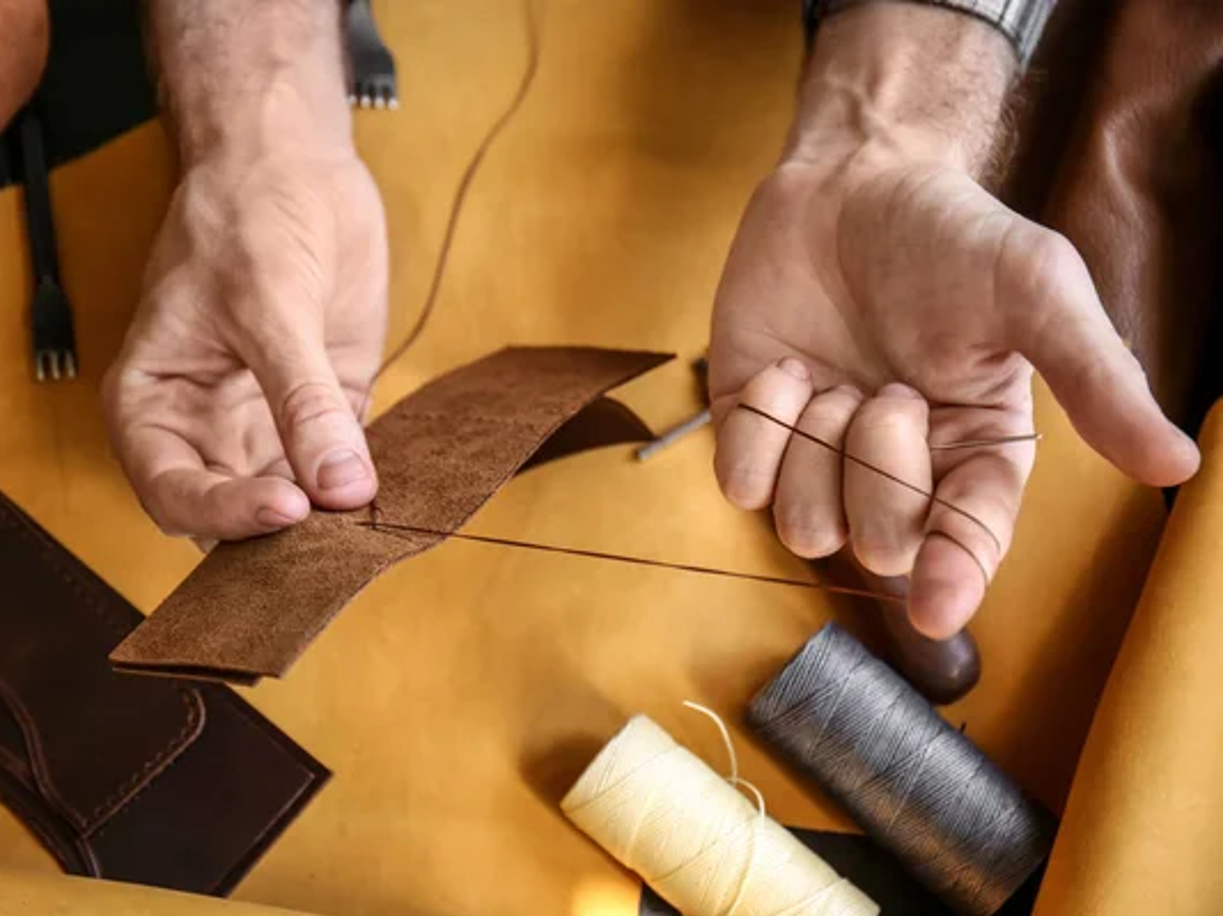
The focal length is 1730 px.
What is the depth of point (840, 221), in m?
0.597
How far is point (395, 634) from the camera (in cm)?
67.1
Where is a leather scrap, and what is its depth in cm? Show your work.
Pixel: (414, 490)
Edge pixels: (120, 669), (643, 352)
Size in the image = √((643 − 120)² + (669 − 352)²) = 612 px
Actual size ≈ 17.5 cm
Depth = focal length × actual size ÷ size in the image = 1730 × 17.5 ÷ 612 = 49.5 cm
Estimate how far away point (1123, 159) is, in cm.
68.1
